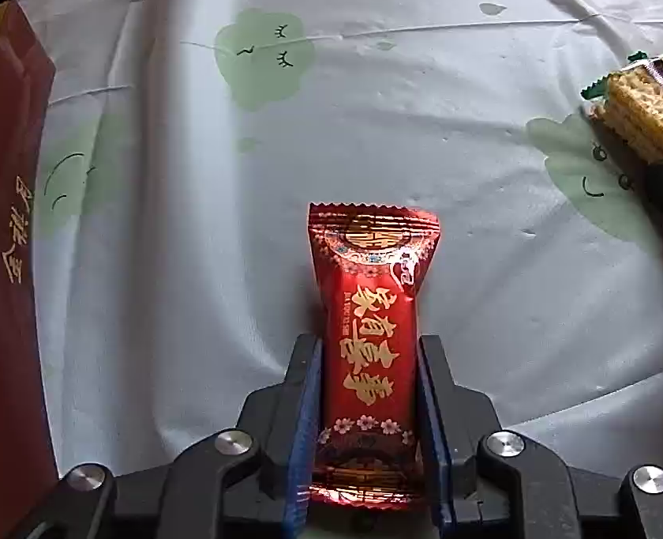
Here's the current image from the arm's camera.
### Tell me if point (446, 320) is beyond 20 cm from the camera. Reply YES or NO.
NO

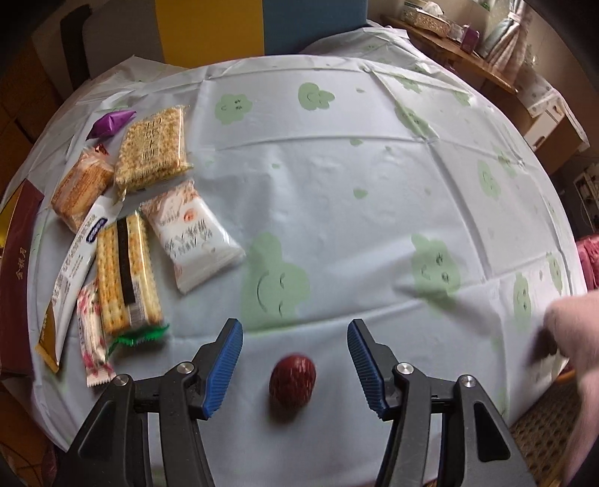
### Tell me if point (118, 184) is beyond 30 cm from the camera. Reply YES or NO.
NO

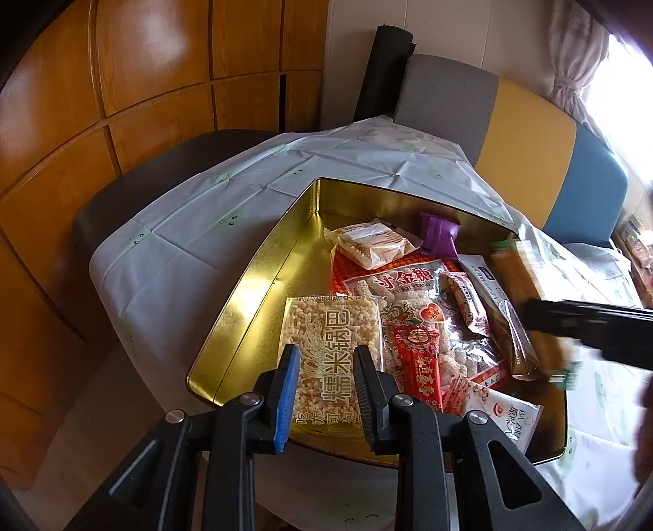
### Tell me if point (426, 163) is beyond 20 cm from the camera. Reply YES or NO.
YES

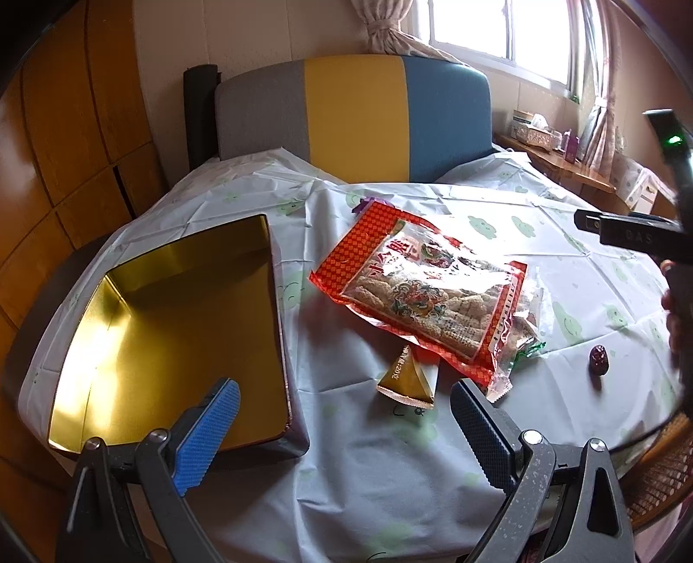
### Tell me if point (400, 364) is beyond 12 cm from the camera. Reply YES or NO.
YES

